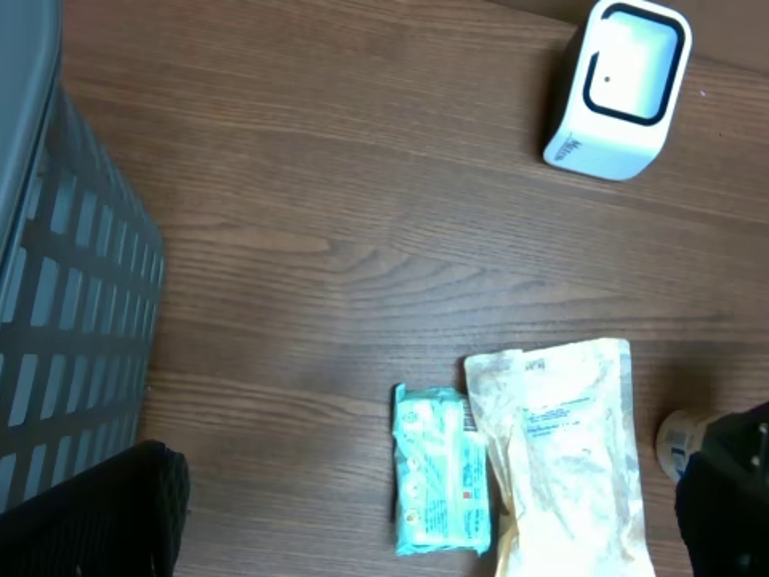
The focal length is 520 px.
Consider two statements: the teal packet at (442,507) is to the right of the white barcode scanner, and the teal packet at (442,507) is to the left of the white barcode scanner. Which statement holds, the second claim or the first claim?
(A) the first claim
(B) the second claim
B
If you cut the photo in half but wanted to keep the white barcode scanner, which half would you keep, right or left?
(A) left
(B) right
B
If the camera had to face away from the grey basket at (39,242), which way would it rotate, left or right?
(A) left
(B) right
B
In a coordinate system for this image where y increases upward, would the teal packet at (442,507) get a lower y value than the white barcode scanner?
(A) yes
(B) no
A
